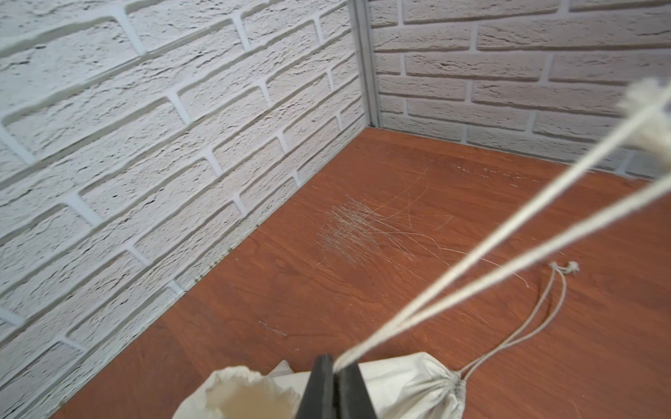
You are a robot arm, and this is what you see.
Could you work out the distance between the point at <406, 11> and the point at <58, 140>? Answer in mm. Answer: 591 mm
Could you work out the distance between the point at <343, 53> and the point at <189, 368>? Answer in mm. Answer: 617 mm
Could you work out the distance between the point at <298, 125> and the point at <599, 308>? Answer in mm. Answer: 533 mm
